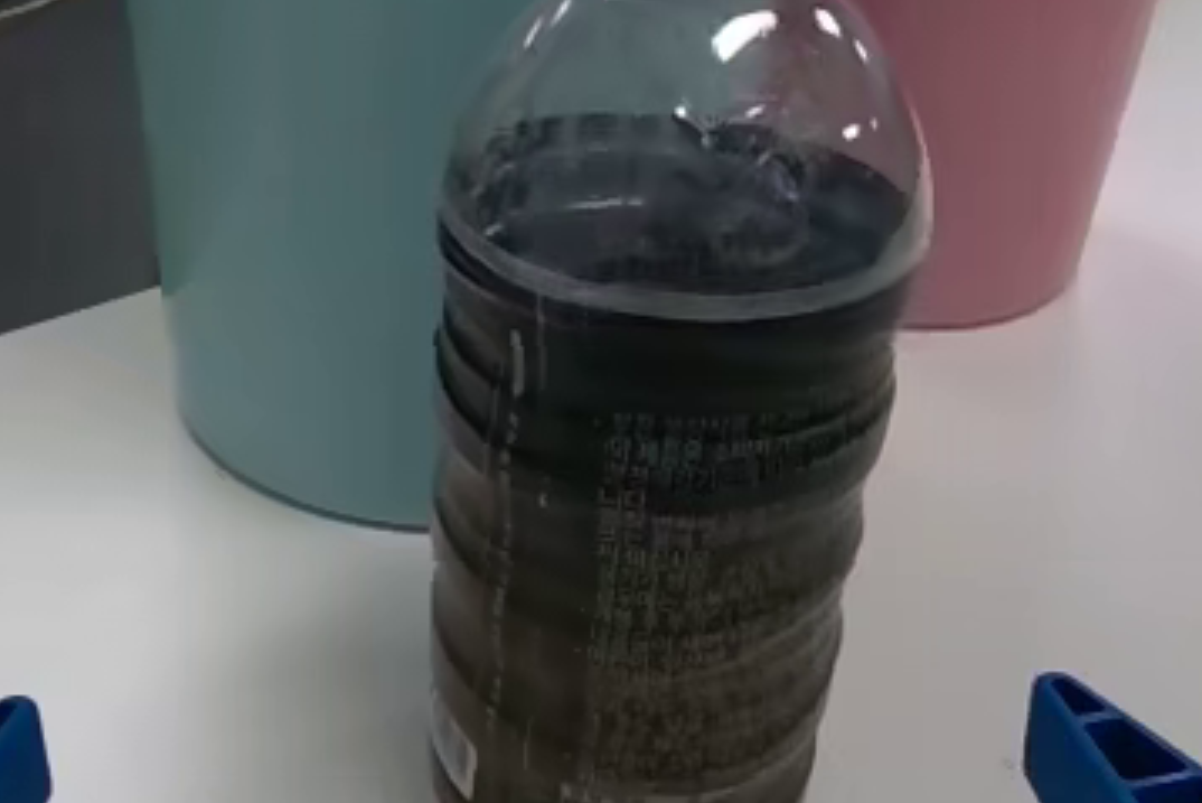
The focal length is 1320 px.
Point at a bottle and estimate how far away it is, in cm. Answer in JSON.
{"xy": [666, 377], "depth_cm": 16.5}
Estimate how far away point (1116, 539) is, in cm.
31.9
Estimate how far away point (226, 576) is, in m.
0.296
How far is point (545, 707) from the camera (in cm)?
19.6
